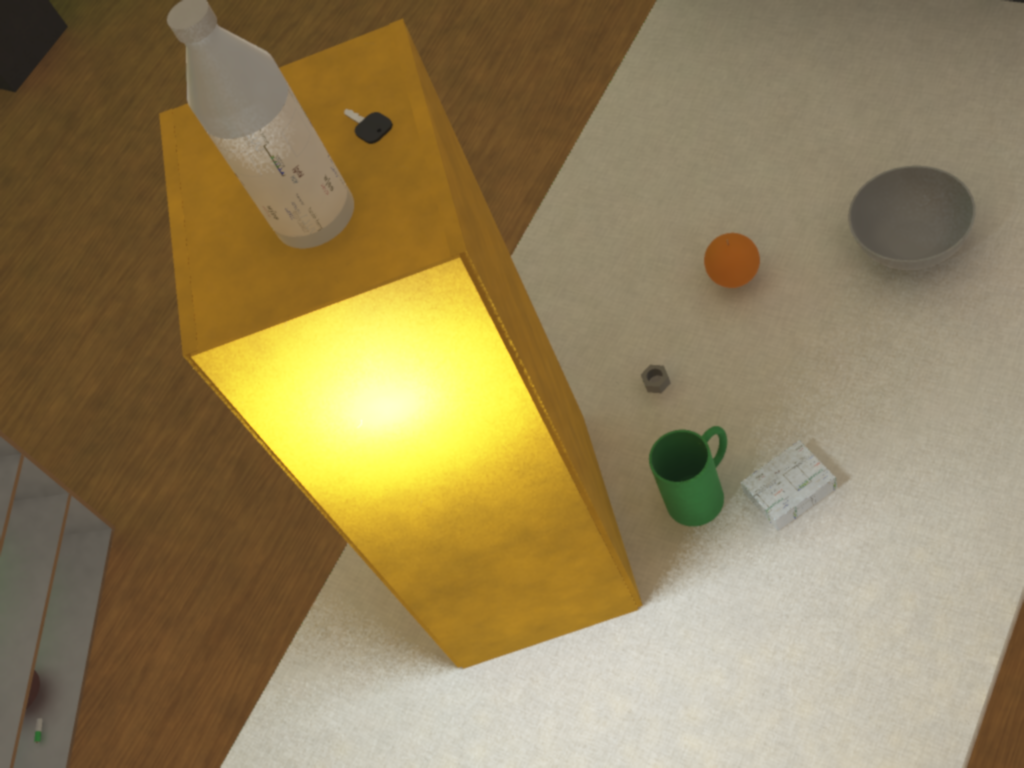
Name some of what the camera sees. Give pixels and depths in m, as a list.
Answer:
- nut [652,373]: 1.703 m
- bowl [912,217]: 1.723 m

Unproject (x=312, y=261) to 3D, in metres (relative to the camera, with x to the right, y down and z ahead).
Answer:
(-0.155, -0.095, 1.023)

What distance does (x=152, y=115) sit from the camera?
3323mm

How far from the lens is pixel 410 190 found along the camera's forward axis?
3.392ft

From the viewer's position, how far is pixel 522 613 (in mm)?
1482

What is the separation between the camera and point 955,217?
1.687 metres

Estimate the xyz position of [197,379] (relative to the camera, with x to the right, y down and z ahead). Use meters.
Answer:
(-0.674, -0.010, 2.814)

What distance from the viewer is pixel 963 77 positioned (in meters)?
1.828

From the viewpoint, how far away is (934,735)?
1.379 m

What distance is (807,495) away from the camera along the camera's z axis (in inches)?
60.26

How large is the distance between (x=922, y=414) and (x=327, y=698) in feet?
2.608

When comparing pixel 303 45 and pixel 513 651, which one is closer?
pixel 513 651

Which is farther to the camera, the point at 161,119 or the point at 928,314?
the point at 928,314

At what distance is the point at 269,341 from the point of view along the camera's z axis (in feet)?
3.317

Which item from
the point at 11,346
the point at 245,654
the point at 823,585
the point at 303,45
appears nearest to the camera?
the point at 823,585

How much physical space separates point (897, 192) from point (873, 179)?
4.3 cm

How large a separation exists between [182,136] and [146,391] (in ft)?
5.842

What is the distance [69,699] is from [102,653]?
0.333ft
